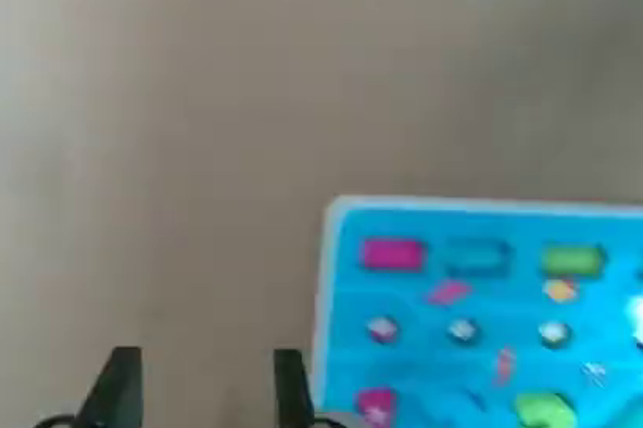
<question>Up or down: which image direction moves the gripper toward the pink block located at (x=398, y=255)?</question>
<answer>up</answer>
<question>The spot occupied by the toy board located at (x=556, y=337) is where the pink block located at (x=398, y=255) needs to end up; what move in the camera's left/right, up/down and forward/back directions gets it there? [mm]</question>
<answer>right: 68, then down: 35, then forward: 10</answer>
